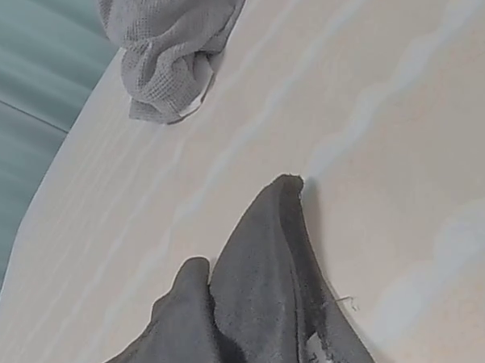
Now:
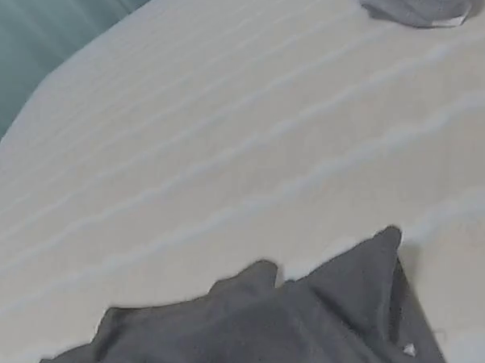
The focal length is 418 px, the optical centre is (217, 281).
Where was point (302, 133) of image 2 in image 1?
[106, 278]
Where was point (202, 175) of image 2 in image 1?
[66, 332]
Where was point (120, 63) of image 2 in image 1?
[50, 204]
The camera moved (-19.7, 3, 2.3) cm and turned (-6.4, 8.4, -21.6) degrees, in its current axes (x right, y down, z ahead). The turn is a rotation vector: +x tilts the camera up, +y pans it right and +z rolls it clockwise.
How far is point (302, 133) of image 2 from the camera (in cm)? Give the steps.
Match in image 1: (106, 278)
Lens distortion: too large to triangulate
Depth by eye ≈ 31.2 cm
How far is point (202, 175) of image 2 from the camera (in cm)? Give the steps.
Match in image 1: (66, 332)
Lens distortion: too large to triangulate
Depth by eye ≈ 35.8 cm
